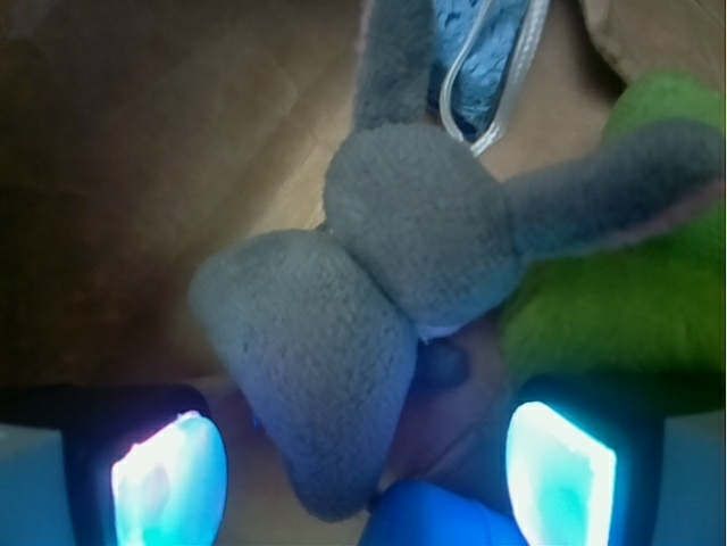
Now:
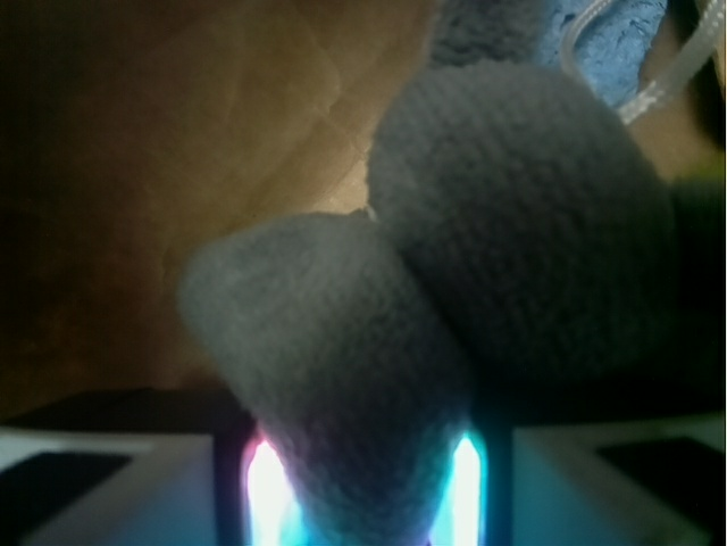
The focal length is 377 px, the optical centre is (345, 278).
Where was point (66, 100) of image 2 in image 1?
[104, 114]
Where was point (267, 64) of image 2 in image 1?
[241, 81]
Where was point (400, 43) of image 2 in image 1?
[339, 58]
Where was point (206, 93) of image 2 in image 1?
[199, 105]
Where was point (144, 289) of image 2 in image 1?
[163, 251]
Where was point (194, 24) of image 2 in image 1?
[188, 57]
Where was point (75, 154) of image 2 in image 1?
[111, 151]
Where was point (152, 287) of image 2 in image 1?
[169, 249]
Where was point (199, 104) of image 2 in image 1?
[195, 113]
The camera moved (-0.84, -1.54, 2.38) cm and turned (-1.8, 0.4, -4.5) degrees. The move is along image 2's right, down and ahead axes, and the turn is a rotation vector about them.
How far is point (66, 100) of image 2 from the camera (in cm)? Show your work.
Match in image 1: (104, 114)
Lens distortion: too large to triangulate
Depth by eye ≈ 5.0 cm
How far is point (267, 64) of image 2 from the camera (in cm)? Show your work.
Match in image 1: (241, 81)
Lens distortion: small
With the camera's turn undone = (241, 81) rotated by (1.8, -0.4, 4.5) degrees = (253, 57)
Shift in x = 253 - 267 = -14 px
Pixels from centre = 253 - 345 = -92 px
Depth = (focal length · move right - pixels from centre · move ahead) / shift = (377 · (-0.84) - (-92) · 2.38) / (-14) = (-316.68 - (-218.96)) / (-14) = -97.72 / (-14) = 7.0 cm
